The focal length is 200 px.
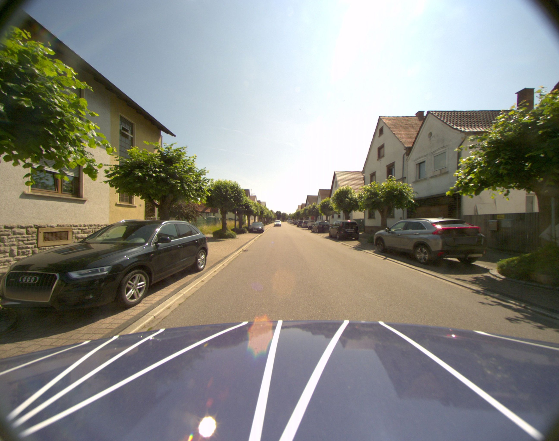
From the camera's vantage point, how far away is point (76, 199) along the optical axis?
25.1ft

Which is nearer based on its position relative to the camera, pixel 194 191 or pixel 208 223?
pixel 194 191

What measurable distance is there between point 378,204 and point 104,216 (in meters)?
14.5

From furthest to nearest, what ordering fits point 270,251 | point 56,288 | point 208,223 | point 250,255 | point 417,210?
point 208,223
point 417,210
point 270,251
point 250,255
point 56,288

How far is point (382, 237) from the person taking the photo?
9.31 metres

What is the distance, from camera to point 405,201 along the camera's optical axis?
37.3 ft

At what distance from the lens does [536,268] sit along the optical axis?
4.67 meters

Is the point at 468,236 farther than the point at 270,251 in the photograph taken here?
No

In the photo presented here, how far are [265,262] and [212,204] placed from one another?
415 inches

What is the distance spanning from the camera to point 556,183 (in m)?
4.42

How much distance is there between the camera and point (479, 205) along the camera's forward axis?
10978mm

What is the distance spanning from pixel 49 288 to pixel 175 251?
2.20 m

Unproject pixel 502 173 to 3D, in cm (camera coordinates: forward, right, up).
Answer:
(466, 527, 116)

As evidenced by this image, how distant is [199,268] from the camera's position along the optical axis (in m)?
6.08

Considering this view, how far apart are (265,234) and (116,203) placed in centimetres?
1516

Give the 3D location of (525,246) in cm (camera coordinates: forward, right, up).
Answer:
(828, 1031, -102)

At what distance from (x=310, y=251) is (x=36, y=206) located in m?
10.6

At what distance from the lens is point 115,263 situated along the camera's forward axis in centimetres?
339

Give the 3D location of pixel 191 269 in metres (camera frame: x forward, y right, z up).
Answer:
(5.58, -2.53, -1.34)

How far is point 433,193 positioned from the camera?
13.1m

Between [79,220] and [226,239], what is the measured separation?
9187 millimetres

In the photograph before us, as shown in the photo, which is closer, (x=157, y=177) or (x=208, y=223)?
(x=157, y=177)

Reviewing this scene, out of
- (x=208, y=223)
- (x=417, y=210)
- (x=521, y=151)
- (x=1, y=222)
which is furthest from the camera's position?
(x=208, y=223)
